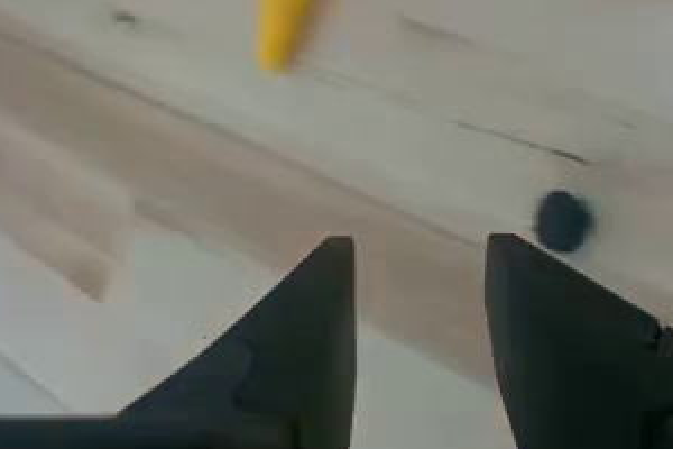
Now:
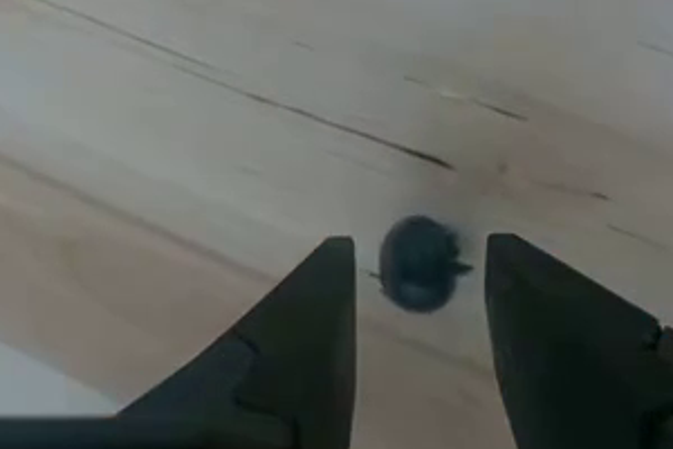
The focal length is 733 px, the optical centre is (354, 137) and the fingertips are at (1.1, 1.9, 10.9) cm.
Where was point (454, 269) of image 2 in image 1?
[585, 227]
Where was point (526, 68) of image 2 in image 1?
[634, 94]
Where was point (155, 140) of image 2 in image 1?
[401, 155]
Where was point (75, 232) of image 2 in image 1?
[354, 216]
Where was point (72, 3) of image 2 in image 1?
[353, 74]
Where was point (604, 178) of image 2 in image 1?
out of view
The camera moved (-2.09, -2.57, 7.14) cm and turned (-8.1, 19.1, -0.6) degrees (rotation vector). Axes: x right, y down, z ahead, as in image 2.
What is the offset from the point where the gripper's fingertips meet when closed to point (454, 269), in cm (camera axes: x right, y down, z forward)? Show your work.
In image 1: (585, 227)
Lens distortion: small
Corrected for the turn = (585, 227) rotated by (8.1, -19.1, 0.6) degrees = (332, 121)
Disparity in y = 121 - 269 = -148 px
Pixels from centre = 121 - 137 = -16 px
Depth = (focal length · move down - pixels from centre · move ahead) / disparity = (733 · (-2.57) - (-16) · 7.14) / (-148) = (-1883.81 - (-114.24)) / (-148) = -1769.57 / (-148) = 12.0 cm
Right of the camera = (x - centre x) · depth / focal length = (454 - 354) · 12.0 / 733 = 1.6 cm
Down from the camera = (y - centre y) · depth / focal length = (269 - 137) · 12.0 / 733 = 2.2 cm
Offset = (right, down, depth) - fingertips = (1.6, 2.2, 12.0) - (1.1, 1.9, 10.9) = (0.5, 0.3, 1.1) cm
Between the fingers? maybe
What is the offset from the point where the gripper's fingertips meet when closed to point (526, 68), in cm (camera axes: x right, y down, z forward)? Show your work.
In image 1: (634, 94)
Lens distortion: small
Corrected for the turn = (634, 94) rotated by (8.1, -19.1, 0.6) degrees = (380, -5)
Disparity in x = 380 - 526 = -146 px
Pixels from centre = 380 - 354 = 26 px
Depth = (focal length · move right - pixels from centre · move ahead) / disparity = (733 · (-2.09) - 26 · 7.14) / (-146) = (-1531.97 - 185.64) / (-146) = -1717.61 / (-146) = 11.8 cm
Right of the camera = (x - centre x) · depth / focal length = (526 - 354) · 11.8 / 733 = 2.8 cm
Down from the camera = (y - centre y) · depth / focal length = (68 - 137) · 11.8 / 733 = -1.1 cm
Offset = (right, down, depth) - fingertips = (2.8, -1.1, 11.8) - (1.1, 1.9, 10.9) = (1.7, -3.0, 0.9) cm
Between the fingers? no
